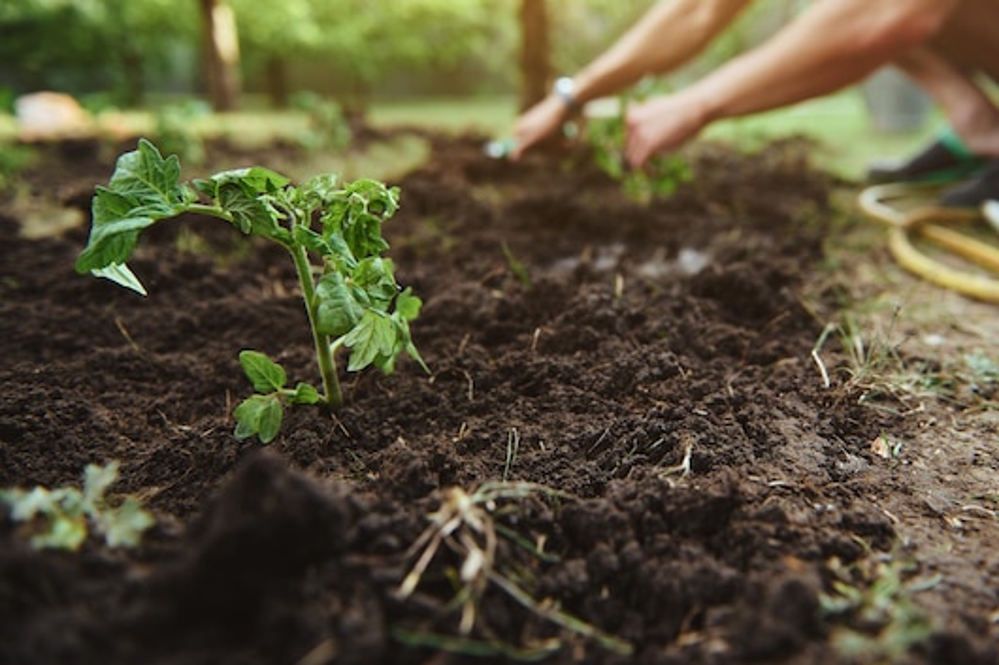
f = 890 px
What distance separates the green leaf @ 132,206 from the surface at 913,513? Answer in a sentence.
It comes to 52.0 cm.
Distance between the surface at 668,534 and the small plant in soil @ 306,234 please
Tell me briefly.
About 29.1 cm apart.
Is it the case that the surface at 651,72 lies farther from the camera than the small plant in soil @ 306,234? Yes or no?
yes
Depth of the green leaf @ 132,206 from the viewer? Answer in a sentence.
It's roughly 54.3 cm from the lens.
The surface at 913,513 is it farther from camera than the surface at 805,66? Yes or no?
no
